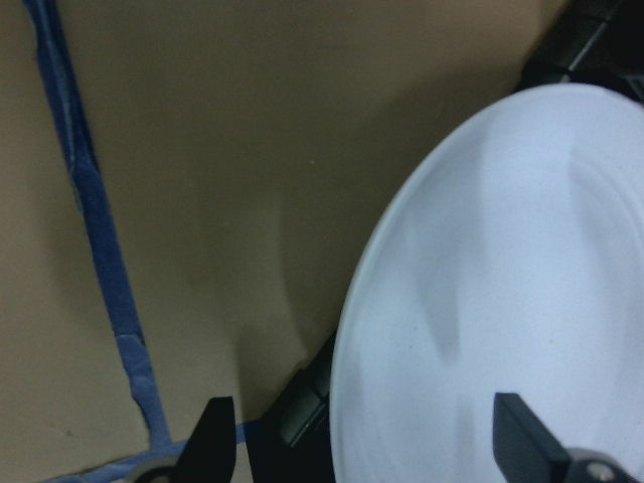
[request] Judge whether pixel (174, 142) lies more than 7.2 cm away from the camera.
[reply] yes
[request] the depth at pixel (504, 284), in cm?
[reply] about 19.8 cm
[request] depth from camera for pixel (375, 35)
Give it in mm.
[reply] about 171 mm
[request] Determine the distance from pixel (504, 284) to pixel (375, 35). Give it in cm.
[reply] about 11.3 cm
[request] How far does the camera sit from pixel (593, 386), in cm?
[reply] about 21.5 cm
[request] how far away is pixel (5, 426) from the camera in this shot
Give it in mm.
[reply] about 169 mm
